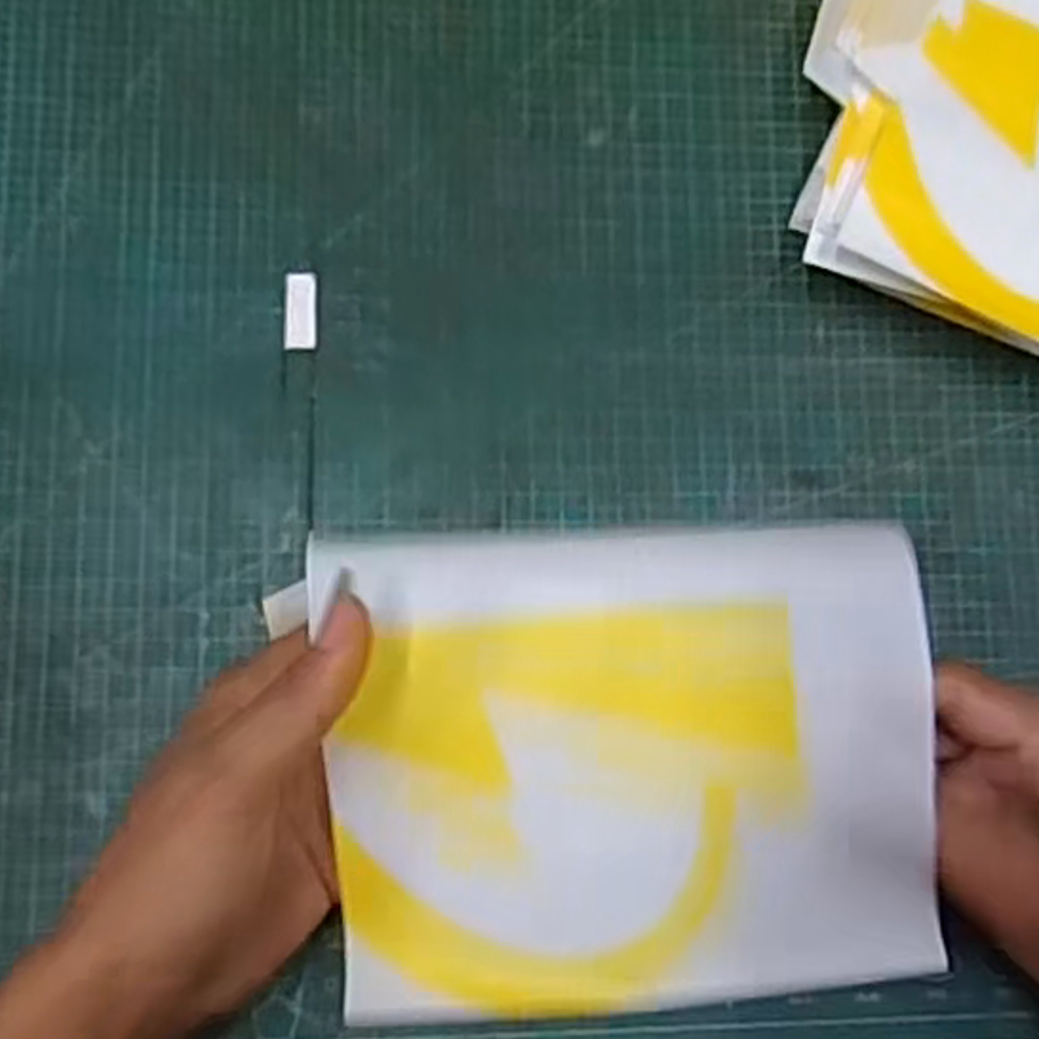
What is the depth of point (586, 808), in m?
0.327
